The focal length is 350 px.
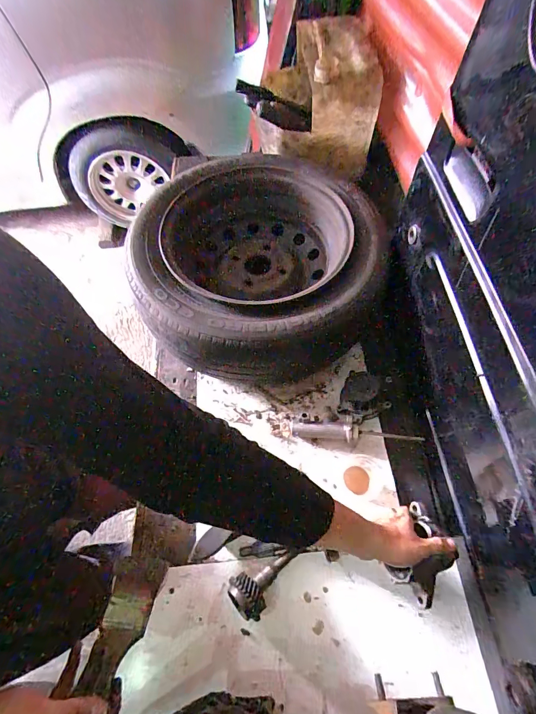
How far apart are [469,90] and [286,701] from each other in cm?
87.6

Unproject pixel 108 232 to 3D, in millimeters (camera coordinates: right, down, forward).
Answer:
(-868, -678, 1921)

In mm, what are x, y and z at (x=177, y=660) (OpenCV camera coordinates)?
(-137, 460, 536)

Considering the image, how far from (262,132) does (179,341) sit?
66.2 centimetres

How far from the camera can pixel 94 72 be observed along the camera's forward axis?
4.331 ft

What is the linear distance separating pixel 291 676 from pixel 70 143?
6.433 feet

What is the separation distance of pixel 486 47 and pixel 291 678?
871 mm

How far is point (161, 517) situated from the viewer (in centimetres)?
61.8

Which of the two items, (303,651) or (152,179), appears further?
(152,179)

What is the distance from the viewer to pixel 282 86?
0.941m

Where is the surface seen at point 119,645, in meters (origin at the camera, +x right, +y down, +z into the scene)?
(-0.158, 0.306, 0.376)

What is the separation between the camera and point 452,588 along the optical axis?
579 mm

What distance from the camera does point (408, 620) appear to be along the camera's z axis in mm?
552

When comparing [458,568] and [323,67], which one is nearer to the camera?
[458,568]

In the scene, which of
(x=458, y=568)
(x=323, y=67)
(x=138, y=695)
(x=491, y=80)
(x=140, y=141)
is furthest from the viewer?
(x=140, y=141)

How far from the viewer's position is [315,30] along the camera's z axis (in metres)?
0.796

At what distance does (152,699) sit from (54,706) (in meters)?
0.255

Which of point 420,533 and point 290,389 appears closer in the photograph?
point 420,533

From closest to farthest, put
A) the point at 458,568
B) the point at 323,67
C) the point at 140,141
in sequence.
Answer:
the point at 458,568
the point at 323,67
the point at 140,141

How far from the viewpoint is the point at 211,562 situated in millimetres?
590

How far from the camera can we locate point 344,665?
53.2 centimetres

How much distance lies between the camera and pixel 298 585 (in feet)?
1.908

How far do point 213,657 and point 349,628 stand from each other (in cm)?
21.3
